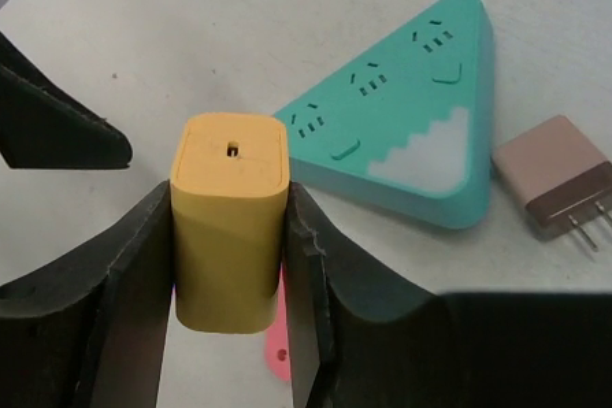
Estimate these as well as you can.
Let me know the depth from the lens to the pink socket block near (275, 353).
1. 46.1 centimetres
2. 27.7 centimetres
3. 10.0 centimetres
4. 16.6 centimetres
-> 2. 27.7 centimetres
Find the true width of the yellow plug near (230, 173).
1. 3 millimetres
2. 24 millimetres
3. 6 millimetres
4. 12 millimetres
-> 2. 24 millimetres
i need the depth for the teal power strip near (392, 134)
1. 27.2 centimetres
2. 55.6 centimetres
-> 1. 27.2 centimetres
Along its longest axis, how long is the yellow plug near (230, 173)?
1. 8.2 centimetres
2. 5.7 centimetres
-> 2. 5.7 centimetres
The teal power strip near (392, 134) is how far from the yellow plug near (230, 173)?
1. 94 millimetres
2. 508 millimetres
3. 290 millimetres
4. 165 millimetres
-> 4. 165 millimetres
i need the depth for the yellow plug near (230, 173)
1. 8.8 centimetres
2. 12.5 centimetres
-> 2. 12.5 centimetres
